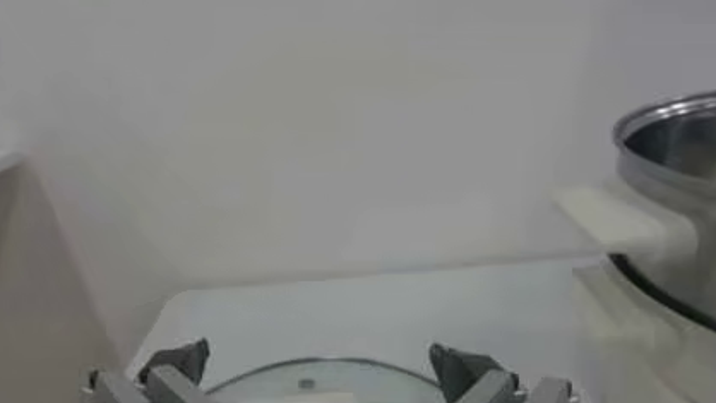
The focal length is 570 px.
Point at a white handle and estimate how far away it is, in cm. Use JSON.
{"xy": [624, 220], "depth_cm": 29.2}
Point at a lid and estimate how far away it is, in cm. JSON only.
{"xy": [295, 383], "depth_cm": 50.3}
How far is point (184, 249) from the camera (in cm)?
71.1
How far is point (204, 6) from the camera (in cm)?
61.4
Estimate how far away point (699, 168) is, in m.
0.399
